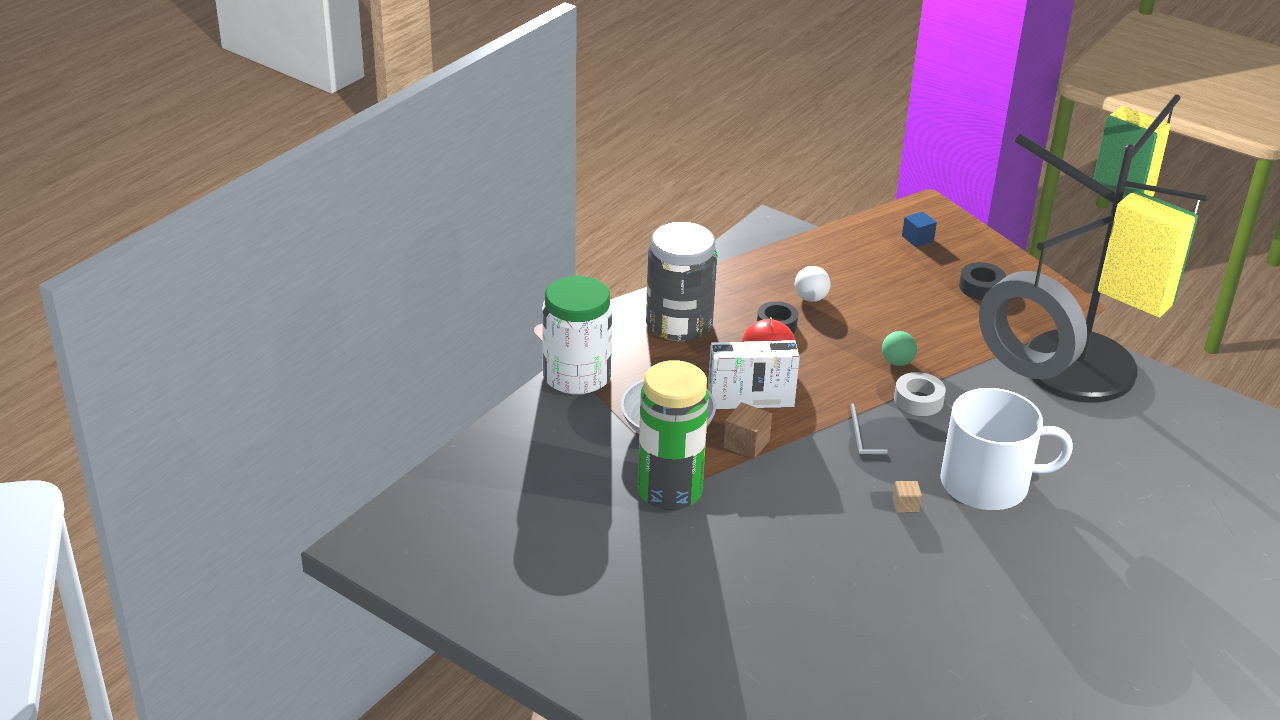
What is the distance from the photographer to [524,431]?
5.967 ft

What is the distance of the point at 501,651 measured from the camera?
156.3cm

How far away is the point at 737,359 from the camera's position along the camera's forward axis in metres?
1.816

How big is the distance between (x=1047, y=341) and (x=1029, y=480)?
0.264 metres

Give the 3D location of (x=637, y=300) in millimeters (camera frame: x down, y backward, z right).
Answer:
(-71, -2020, -3)

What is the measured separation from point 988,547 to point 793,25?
2879 mm

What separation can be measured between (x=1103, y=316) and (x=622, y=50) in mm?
1475

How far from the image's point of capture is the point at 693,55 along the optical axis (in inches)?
166.14

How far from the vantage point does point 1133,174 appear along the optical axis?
1835mm

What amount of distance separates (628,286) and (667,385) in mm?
1763

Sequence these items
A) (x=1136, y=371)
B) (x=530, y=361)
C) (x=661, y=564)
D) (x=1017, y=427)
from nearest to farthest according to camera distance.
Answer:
(x=661, y=564)
(x=1017, y=427)
(x=1136, y=371)
(x=530, y=361)

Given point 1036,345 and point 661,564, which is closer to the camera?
point 661,564

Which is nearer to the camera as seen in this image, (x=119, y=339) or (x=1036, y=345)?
(x=119, y=339)

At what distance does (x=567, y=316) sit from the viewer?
5.922ft

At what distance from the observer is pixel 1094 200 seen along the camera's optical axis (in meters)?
3.713

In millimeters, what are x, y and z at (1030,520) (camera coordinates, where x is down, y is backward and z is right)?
(164, -1726, 400)

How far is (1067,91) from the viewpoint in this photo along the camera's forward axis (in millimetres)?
3162

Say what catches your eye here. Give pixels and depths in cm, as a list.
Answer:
- jar (577, 335): 181.5 cm
- sponge (1126, 134): 181.9 cm
